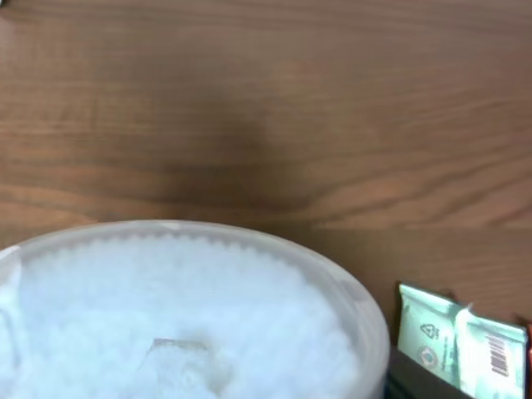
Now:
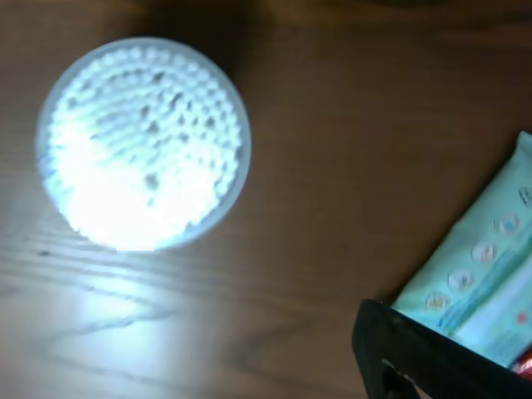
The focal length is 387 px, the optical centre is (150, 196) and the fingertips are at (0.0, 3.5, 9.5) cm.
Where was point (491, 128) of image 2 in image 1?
[378, 284]
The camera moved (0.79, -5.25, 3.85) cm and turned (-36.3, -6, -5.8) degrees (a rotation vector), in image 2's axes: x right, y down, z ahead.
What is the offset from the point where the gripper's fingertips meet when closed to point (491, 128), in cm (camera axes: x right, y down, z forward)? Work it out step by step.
Same point in image 1: (378, 284)
Lens distortion: small
Corrected for the turn = (378, 284) rotated by (36.3, 6, 5.8) degrees = (451, 54)
Disparity in y = 54 - 128 = -74 px
Pixels from centre = 54 - 196 = -142 px
Depth = (focal length * move down - pixels from centre * move ahead) / disparity = (387 * (-5.25) - (-142) * 3.85) / (-74) = (-2031.75 - (-546.7)) / (-74) = -1485.05 / (-74) = 20.1 cm
Right of the camera: about 17.9 cm
Down from the camera: about -3.6 cm
Offset = (right, down, depth) - fingertips = (17.9, -3.6, 20.1) - (0.0, 3.5, 9.5) = (17.9, -7.1, 10.6) cm
Between the fingers? no
